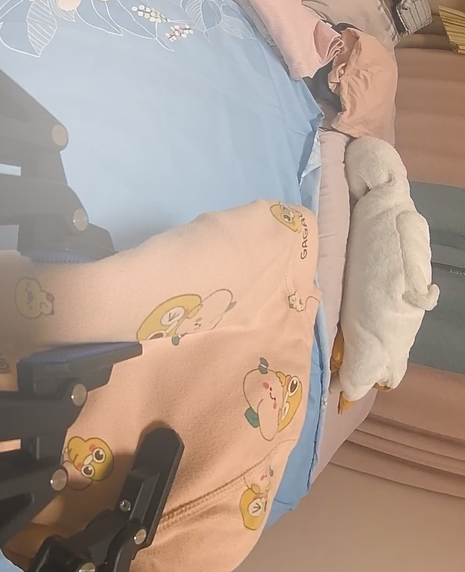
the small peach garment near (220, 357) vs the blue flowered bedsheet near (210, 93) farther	the blue flowered bedsheet
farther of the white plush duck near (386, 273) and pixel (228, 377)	the white plush duck near (386, 273)
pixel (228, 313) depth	13.0 centimetres
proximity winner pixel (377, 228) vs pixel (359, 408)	pixel (377, 228)
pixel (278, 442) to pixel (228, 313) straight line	7.3 centimetres
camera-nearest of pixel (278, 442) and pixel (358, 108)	pixel (278, 442)
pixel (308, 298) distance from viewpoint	16.9 centimetres
